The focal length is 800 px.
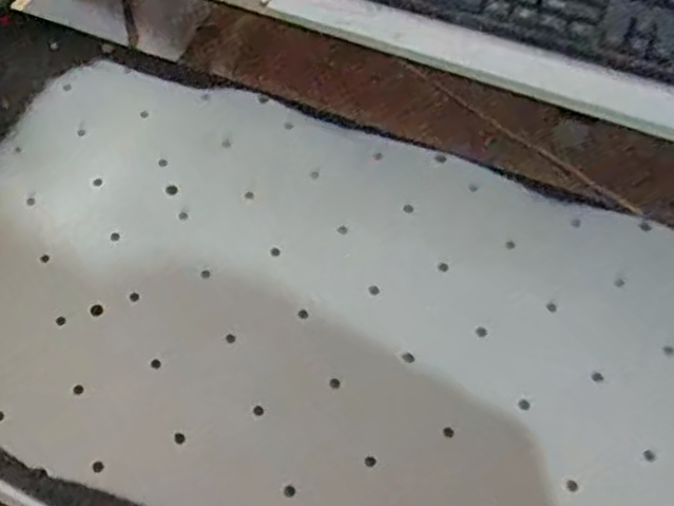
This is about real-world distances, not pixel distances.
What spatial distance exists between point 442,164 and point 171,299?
31.0 cm

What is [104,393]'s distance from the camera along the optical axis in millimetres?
682

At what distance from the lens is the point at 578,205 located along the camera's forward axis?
2.659 ft

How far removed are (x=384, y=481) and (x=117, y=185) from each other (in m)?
0.376

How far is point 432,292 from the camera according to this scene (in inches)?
29.65

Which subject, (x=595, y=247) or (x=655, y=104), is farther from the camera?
(x=595, y=247)

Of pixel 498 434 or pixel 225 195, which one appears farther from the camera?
pixel 225 195

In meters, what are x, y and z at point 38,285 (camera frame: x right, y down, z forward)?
(-0.280, 0.032, 0.724)

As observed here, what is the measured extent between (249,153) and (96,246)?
0.185 metres

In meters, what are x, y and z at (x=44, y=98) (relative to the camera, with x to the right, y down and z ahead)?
(-0.319, -0.168, 0.832)

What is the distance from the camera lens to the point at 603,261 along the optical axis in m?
0.785

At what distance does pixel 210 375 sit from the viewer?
69.9 centimetres

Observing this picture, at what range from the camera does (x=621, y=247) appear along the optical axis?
2.610 ft

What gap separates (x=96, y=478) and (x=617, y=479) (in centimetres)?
41.6

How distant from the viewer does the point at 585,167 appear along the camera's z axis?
818 mm

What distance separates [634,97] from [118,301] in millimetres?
482

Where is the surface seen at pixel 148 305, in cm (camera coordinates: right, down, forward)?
(-17.4, 4.9, 72.6)

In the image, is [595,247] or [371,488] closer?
[371,488]

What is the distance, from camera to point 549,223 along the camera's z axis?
79.9 cm

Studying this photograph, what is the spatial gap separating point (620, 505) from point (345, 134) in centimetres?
41.0

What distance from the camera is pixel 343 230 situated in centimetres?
77.8
